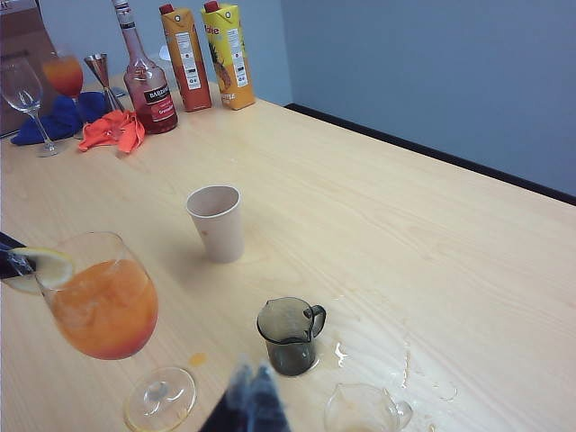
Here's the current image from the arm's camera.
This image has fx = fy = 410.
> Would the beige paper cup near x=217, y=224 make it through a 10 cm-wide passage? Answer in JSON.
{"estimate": true}
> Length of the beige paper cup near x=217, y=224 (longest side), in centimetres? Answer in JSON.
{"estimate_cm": 10.8}
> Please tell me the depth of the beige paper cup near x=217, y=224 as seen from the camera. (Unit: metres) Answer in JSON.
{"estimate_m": 0.528}
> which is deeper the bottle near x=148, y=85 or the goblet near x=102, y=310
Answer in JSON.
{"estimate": "bottle"}
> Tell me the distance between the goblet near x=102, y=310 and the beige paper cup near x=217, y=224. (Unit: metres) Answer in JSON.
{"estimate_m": 0.231}
